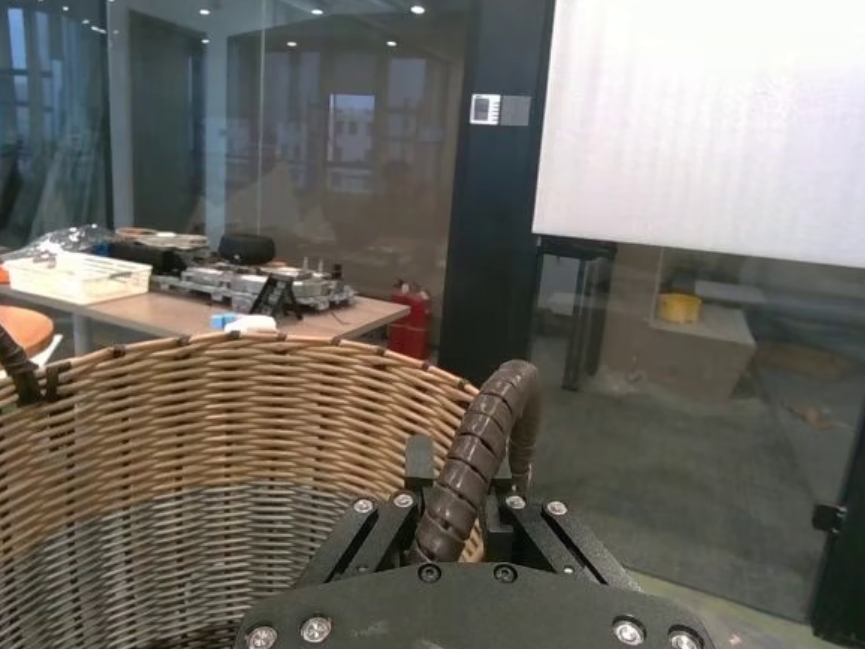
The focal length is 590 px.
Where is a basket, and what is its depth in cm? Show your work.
Location: (81, 278)
Endpoints: (4, 266), (146, 289)
Size in pixels = sqrt((146 - 4)**2 + (289 - 266)**2) = 144 px
Physical size ~ 42.1 cm
Distance = focal length * physical size / size in pixels = 590 * 42.1 / 144 = 172.5 cm
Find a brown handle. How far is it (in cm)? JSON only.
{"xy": [503, 413], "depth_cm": 16.2}
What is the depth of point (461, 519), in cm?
14.4
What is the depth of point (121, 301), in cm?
170.9
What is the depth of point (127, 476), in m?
0.39
